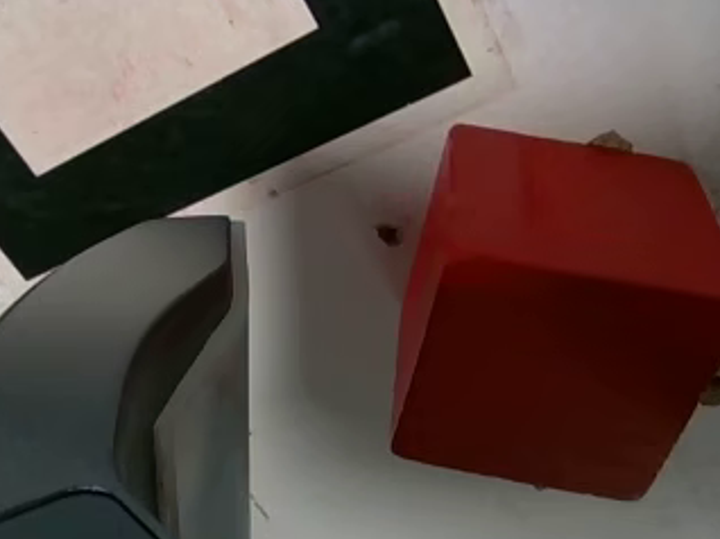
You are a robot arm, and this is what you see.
The range from the camera to point (648, 415) is 13.4 cm.
The z-distance from the camera to point (141, 44) is 14.8 cm.
From the viewpoint of this photo, point (614, 125) is 15.1 cm away.
Point (408, 89) is at a depth of 15.0 cm.
